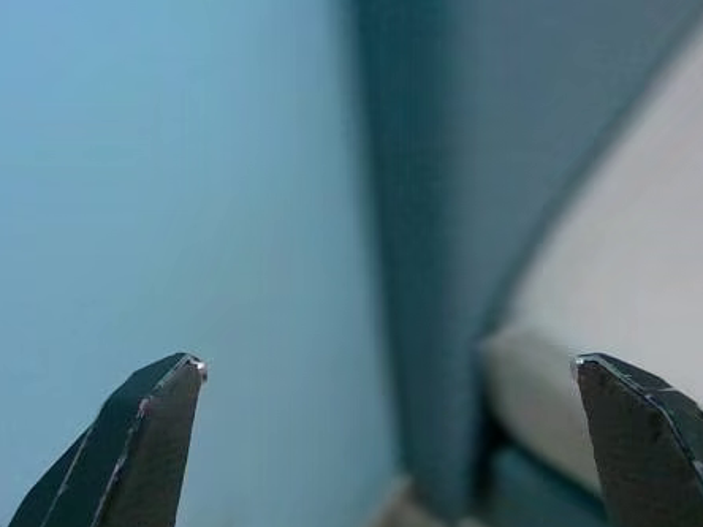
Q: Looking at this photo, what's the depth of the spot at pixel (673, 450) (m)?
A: 0.081 m.
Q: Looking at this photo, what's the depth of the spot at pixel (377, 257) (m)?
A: 0.584 m.
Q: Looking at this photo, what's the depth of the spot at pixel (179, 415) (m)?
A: 0.099 m.
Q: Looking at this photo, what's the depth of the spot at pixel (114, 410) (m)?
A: 0.085 m.
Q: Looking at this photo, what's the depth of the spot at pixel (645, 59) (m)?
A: 0.787 m.
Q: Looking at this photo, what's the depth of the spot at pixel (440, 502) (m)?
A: 0.836 m.
